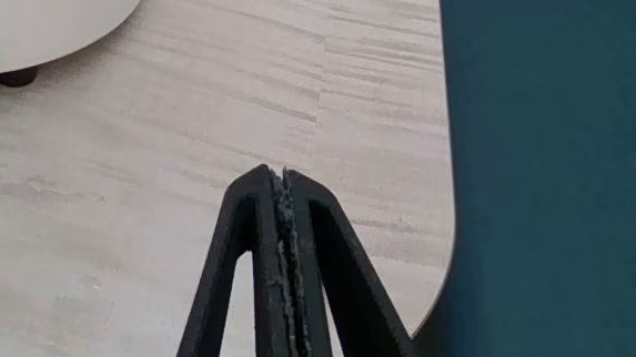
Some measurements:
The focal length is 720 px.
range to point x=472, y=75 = 96.4 cm
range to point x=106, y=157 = 31.9 cm
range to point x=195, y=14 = 41.1 cm
